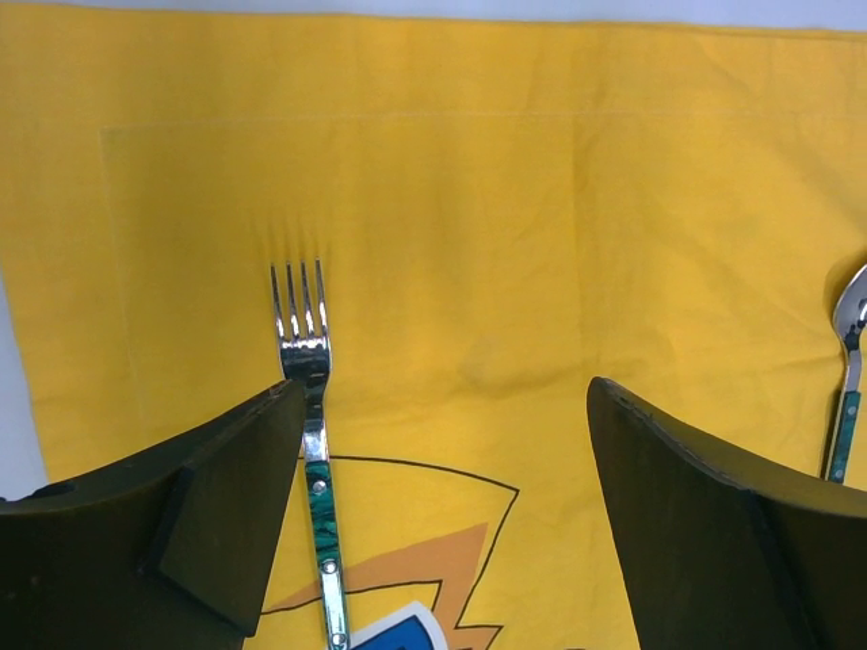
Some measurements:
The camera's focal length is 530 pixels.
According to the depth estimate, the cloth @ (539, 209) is 27 cm from the camera.
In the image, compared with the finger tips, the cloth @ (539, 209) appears higher.
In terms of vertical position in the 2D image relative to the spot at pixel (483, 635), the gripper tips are further up.
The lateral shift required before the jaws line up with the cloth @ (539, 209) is 5 cm right.
